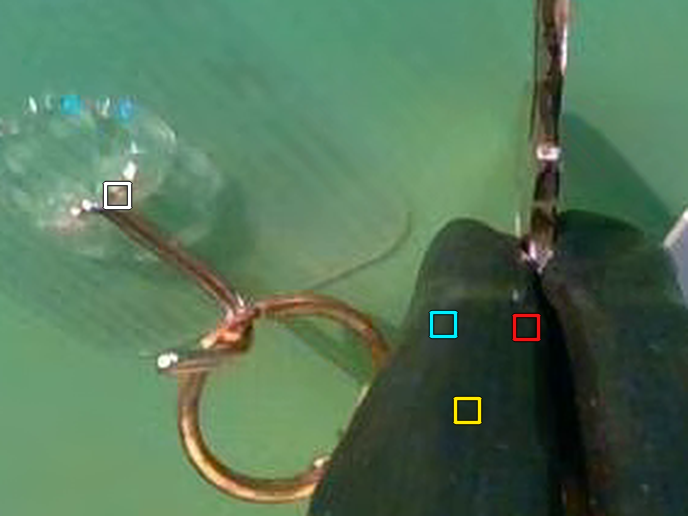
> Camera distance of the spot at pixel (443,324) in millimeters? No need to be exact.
78 mm
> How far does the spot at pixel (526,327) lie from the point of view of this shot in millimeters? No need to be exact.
77 mm
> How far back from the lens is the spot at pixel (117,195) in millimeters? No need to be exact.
113 mm
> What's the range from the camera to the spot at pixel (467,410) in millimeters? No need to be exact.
66 mm
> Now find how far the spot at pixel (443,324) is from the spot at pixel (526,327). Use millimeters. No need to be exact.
6 mm
